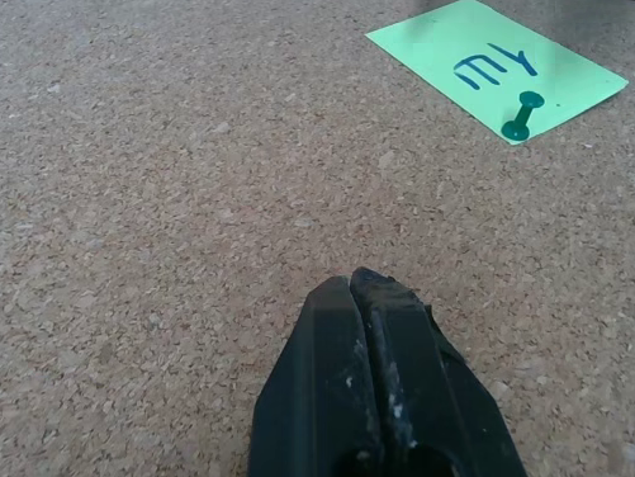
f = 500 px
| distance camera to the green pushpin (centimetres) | 14.9 |
